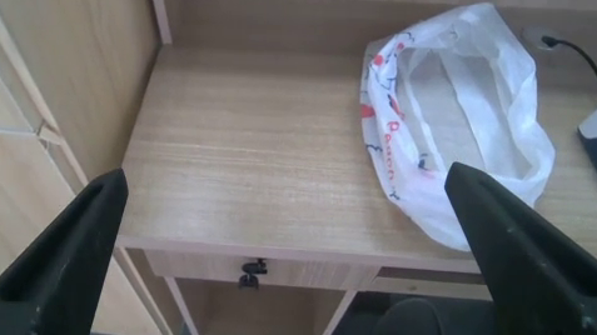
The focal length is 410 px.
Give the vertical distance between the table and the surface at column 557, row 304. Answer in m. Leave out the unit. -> 0.312
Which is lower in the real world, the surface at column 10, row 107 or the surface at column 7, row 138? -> surface at column 7, row 138
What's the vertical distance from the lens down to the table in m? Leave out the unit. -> 0.390
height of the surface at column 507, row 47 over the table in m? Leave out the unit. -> 0.066
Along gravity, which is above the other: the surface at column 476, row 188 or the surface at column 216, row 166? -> surface at column 476, row 188
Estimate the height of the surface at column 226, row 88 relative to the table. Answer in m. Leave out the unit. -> 0.000
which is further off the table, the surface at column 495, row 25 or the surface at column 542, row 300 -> surface at column 542, row 300
